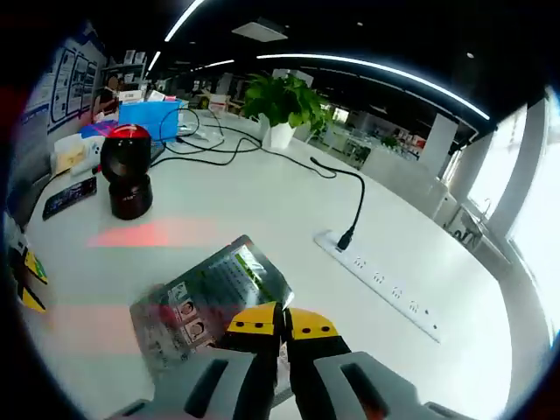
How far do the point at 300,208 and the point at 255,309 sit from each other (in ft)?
0.963

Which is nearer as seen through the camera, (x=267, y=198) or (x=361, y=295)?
(x=361, y=295)

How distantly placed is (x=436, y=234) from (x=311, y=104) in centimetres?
64.1

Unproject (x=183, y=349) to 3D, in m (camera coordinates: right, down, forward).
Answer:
(-0.078, 0.098, 0.092)

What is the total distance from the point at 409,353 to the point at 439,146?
17.609ft

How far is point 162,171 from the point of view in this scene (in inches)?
13.67

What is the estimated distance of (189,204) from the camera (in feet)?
0.940

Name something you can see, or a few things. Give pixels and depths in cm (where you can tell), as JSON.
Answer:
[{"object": "flat sheet pack", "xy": [206, 292], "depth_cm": 12.2}, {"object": "white power strip", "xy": [386, 289], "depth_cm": 25.0}, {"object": "white table", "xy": [262, 200], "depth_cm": 36.3}, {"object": "potted plant", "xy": [283, 108], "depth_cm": 57.1}, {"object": "black scanner", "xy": [125, 171]}, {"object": "wall posters", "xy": [66, 80]}]

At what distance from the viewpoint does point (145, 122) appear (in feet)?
1.271

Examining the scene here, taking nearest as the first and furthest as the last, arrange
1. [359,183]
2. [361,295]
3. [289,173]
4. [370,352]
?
1. [370,352]
2. [361,295]
3. [289,173]
4. [359,183]

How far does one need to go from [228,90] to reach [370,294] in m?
6.608

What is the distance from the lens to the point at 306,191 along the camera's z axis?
17.95 inches

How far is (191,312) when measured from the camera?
0.109m

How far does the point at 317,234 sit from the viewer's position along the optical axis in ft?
1.049

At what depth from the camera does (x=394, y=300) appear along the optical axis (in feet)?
0.763

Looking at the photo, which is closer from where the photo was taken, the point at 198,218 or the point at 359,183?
the point at 198,218

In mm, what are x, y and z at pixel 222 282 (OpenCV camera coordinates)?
(-50, 50, 126)

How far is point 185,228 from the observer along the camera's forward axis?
0.787 ft
